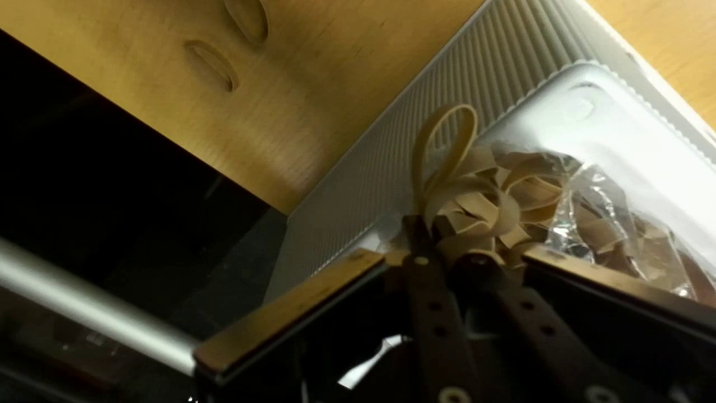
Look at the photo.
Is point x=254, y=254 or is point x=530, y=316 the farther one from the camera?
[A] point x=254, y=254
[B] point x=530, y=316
A
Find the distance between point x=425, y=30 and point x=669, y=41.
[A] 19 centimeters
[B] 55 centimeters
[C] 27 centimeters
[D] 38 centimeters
A
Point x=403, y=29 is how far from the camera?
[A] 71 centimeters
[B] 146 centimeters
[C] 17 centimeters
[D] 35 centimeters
D
